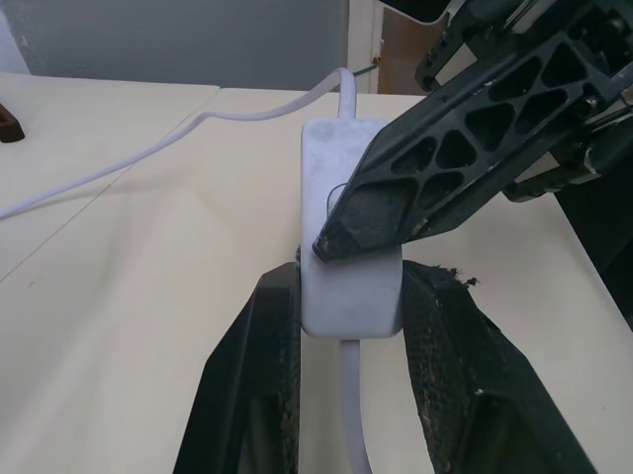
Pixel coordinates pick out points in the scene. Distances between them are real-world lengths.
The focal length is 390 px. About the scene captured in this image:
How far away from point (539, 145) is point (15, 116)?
590 millimetres

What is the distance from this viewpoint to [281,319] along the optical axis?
0.071 meters

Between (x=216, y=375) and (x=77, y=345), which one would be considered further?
(x=77, y=345)

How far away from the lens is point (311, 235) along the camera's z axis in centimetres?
9.3

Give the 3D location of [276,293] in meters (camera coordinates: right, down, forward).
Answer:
(-0.008, 0.011, 0.077)

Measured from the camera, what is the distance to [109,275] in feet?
0.843

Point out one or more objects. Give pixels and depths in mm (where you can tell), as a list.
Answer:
- cord (144,156)
- switch (351,296): 89 mm

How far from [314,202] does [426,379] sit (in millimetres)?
46

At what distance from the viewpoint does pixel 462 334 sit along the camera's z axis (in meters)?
0.067

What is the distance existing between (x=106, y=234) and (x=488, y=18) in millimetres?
282

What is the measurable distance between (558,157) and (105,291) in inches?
9.85

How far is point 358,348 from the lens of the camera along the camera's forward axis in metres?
0.094

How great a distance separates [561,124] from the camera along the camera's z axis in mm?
82

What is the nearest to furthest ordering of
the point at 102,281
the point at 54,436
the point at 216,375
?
the point at 216,375 < the point at 54,436 < the point at 102,281

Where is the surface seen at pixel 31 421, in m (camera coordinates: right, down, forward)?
(-0.134, 0.086, 0.180)

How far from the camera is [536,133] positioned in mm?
80

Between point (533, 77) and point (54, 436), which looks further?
point (54, 436)

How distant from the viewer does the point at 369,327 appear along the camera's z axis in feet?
0.292
